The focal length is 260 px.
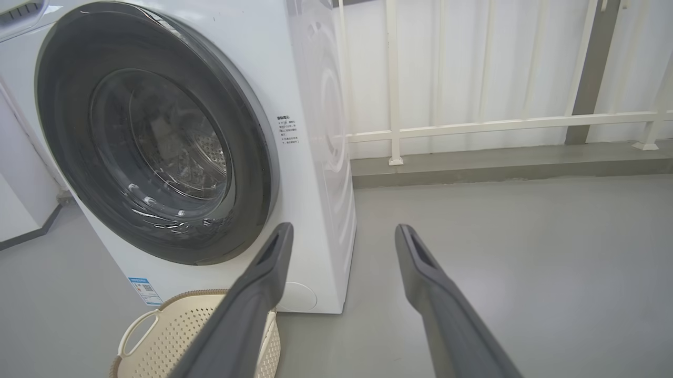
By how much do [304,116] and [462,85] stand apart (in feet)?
3.175

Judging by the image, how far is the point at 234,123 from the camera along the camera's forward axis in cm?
38.1

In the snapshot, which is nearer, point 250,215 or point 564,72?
point 250,215

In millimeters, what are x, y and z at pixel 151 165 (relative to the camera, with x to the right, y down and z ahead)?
(-399, -50, 553)

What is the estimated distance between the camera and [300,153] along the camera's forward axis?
0.433 m

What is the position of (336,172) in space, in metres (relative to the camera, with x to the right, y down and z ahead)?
(0.002, -0.035, 0.599)

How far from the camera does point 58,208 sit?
1370 millimetres

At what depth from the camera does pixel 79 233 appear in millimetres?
1213

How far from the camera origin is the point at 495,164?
3.711ft

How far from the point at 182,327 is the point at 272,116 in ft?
1.715

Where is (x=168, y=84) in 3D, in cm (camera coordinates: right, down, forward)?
(-29.2, -18.2, 44.5)

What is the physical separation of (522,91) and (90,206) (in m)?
1.487

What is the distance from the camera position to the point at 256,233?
0.468m

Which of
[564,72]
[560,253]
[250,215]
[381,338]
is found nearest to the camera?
[250,215]

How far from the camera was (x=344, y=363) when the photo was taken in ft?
1.686

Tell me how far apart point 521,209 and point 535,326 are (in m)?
0.521

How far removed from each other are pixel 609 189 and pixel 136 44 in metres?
1.465

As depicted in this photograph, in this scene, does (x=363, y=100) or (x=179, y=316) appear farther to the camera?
(x=363, y=100)

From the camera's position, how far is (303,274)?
555 millimetres

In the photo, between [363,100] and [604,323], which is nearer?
[604,323]

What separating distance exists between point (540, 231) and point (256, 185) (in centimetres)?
86.3

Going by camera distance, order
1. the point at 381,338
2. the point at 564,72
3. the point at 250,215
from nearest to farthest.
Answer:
the point at 250,215 → the point at 381,338 → the point at 564,72

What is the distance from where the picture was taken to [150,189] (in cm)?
55.7
